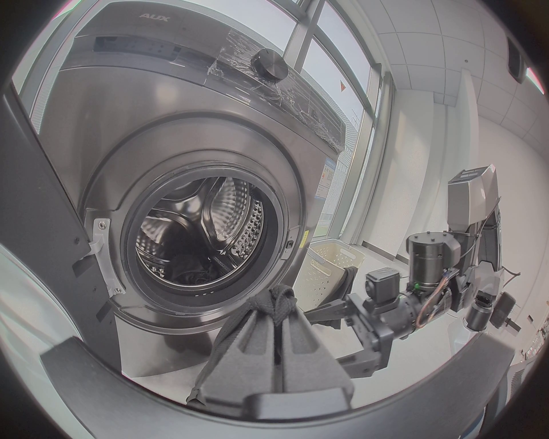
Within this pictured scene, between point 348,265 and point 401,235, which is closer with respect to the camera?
point 348,265

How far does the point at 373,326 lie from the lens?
11.6 cm

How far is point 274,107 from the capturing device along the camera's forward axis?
0.206 meters

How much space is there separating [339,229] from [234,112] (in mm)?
2118

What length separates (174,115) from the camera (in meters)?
0.134

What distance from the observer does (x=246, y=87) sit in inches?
6.48

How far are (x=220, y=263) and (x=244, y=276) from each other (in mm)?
173

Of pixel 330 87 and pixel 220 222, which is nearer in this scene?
pixel 220 222

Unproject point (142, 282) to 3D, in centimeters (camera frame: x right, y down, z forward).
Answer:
(-21.5, 10.5, 18.3)

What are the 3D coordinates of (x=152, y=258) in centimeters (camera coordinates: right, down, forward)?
(-42.3, 13.9, 42.3)

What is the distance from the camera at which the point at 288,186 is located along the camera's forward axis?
312mm

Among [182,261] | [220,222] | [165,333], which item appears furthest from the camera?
[220,222]

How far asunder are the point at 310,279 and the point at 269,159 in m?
0.620

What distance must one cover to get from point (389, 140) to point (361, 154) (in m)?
0.702

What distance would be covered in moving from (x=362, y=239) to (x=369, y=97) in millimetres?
2232

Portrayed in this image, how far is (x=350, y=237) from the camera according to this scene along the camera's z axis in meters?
2.069

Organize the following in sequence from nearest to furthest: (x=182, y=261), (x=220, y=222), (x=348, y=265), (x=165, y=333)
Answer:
(x=165, y=333)
(x=182, y=261)
(x=220, y=222)
(x=348, y=265)

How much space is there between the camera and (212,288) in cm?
35.3

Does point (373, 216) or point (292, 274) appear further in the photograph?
point (373, 216)

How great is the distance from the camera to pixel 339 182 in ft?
5.884

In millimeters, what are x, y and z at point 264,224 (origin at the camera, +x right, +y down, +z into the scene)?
(-24, 14, 383)

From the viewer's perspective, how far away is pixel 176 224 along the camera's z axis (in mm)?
456

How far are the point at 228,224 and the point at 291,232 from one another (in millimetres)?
302
